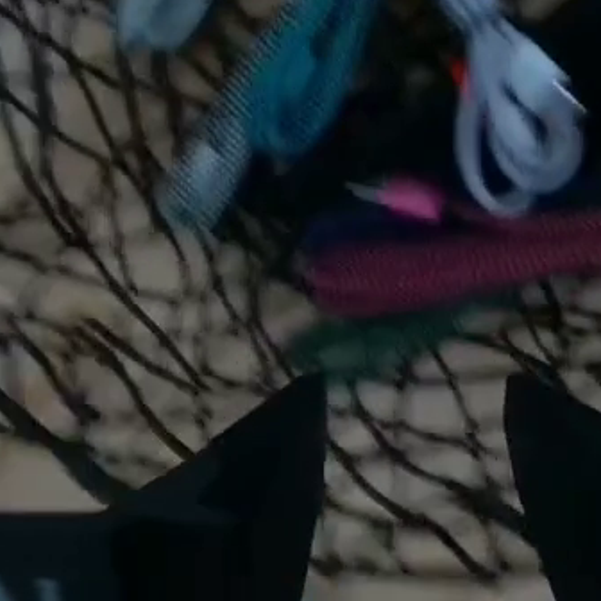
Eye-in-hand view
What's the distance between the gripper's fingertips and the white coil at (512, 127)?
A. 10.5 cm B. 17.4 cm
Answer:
A. 10.5 cm
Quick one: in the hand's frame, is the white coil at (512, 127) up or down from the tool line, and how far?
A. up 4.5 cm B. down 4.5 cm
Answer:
A. up 4.5 cm
